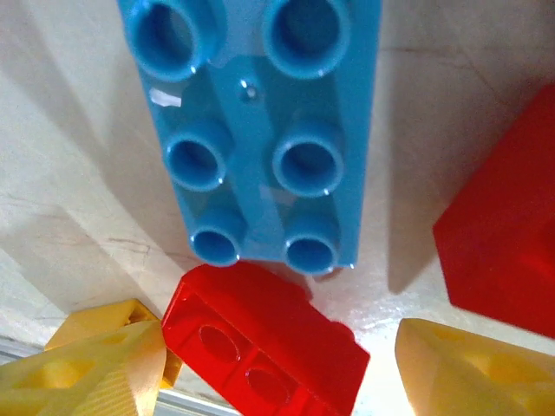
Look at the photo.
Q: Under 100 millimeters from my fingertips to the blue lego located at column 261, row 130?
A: Yes.
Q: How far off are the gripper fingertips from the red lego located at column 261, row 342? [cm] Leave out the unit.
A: 1.6
